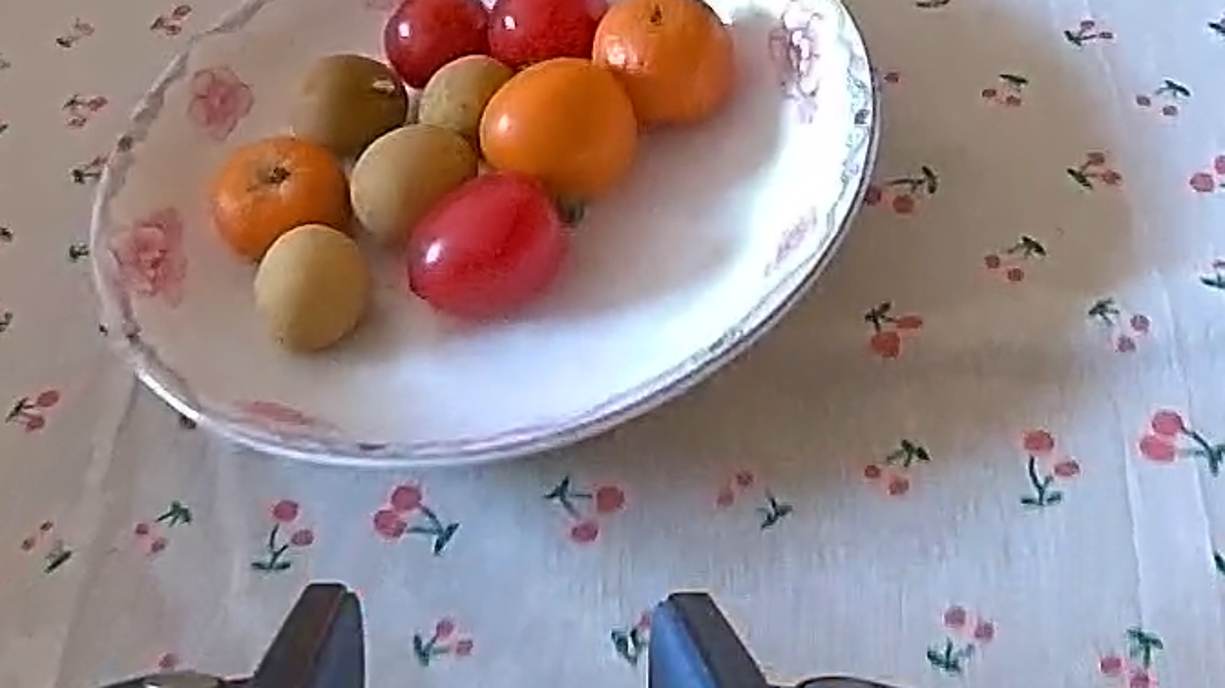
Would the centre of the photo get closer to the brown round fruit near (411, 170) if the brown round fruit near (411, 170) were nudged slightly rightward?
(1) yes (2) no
1
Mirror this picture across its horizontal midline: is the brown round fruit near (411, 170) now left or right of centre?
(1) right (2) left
2
